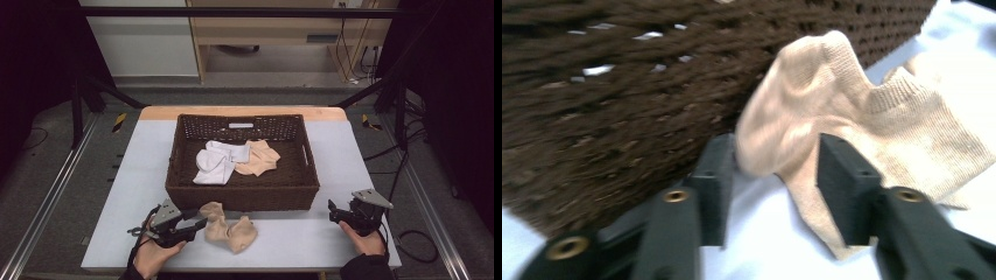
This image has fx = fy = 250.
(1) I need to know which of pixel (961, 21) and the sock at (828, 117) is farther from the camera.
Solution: Pixel (961, 21)
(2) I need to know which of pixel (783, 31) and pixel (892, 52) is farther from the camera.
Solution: Pixel (892, 52)
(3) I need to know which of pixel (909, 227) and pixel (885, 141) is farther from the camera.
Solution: Pixel (885, 141)
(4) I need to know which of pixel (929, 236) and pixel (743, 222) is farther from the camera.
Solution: Pixel (743, 222)
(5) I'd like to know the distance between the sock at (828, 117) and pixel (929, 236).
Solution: 10.3 centimetres
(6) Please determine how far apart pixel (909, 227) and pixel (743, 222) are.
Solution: 9.3 centimetres
